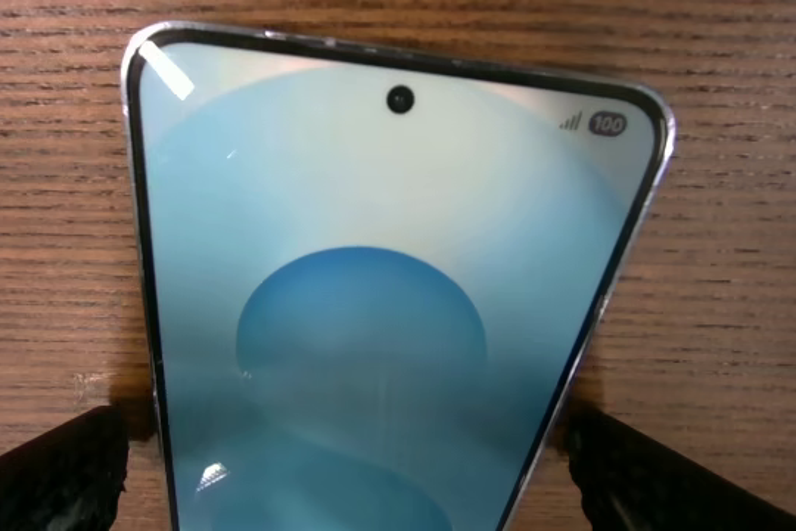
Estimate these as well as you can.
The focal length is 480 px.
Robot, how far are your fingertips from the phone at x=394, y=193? 5.2 centimetres
